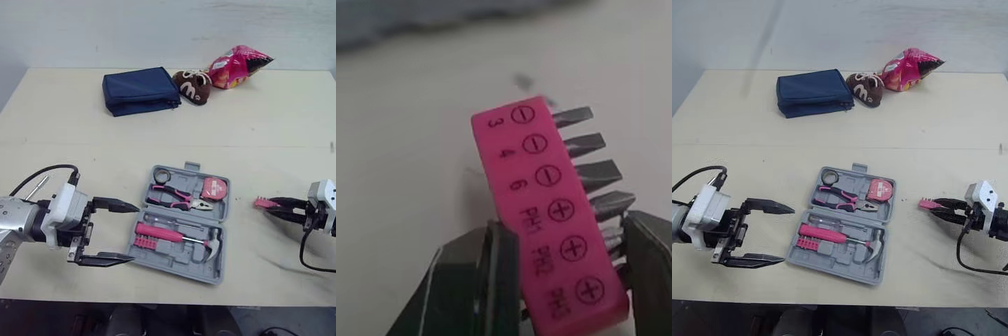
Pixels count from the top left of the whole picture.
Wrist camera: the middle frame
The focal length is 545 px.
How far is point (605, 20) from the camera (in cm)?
16.2
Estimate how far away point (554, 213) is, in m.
0.097
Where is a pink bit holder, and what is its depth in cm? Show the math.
Position in the image: (546, 222)
Edges: (511, 103), (588, 334)
Size in the image = sqrt((588 - 511)^2 + (334 - 103)^2) = 243 px
Actual size ≈ 4.6 cm
Depth = focal length * actual size / size in the image = 545 * 4.6 / 243 = 10.3 cm
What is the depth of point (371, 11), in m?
0.147
